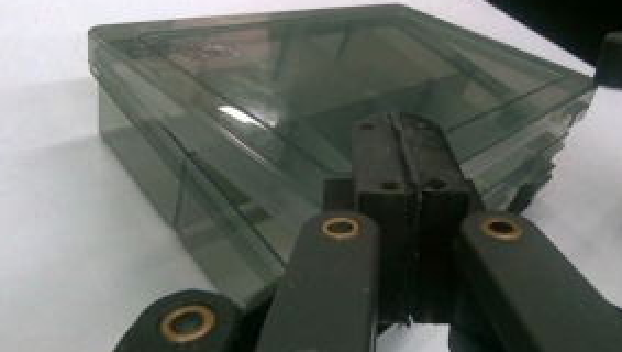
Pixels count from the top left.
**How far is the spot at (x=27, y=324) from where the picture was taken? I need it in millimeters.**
144 mm, roughly.

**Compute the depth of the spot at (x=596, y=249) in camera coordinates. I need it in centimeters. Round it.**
Estimated at 25 cm.

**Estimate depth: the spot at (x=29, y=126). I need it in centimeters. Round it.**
Depth: 20 cm.

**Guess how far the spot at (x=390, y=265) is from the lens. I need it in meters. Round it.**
That's 0.08 m.

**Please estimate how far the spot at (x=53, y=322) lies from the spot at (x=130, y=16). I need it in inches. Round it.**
I'd say 8 in.

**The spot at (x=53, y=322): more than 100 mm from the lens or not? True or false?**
true

